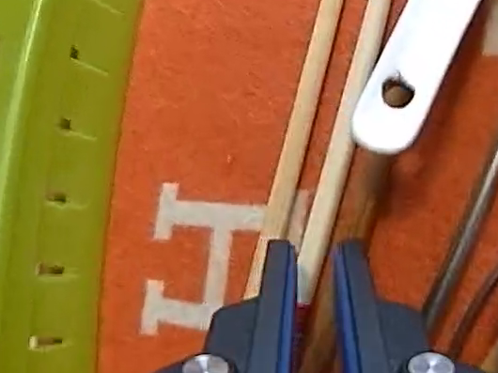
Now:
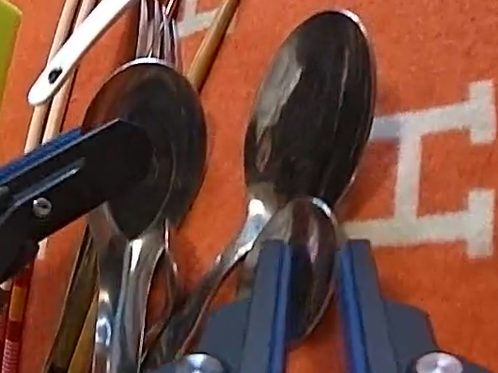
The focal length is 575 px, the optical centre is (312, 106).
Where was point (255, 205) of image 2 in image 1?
out of view
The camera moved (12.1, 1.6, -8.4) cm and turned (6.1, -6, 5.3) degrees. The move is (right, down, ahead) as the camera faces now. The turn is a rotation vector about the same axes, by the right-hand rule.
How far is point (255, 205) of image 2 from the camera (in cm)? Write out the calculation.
In image 1: out of view, so can't triangulate
Estimated depth ≈ 15.3 cm
